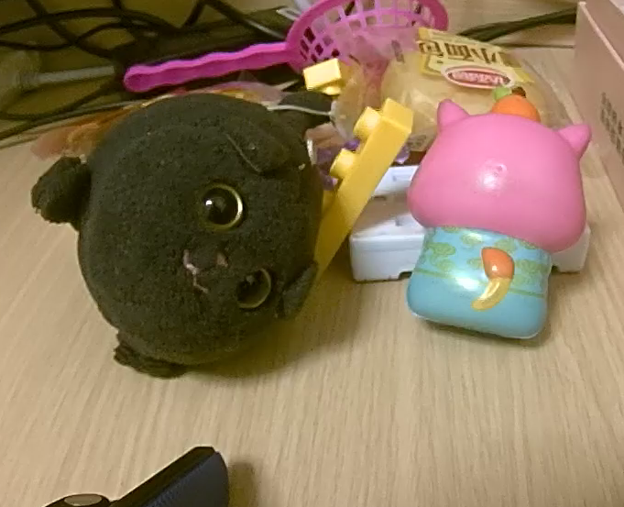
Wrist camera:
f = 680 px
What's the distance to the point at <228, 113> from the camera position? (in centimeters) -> 16.9 cm
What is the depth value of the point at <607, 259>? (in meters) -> 0.224 m
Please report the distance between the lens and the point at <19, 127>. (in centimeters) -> 37.3 cm
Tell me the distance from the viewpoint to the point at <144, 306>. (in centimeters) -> 16.3 cm
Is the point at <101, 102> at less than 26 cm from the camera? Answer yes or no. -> No
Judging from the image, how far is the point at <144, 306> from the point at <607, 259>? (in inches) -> 6.1 in
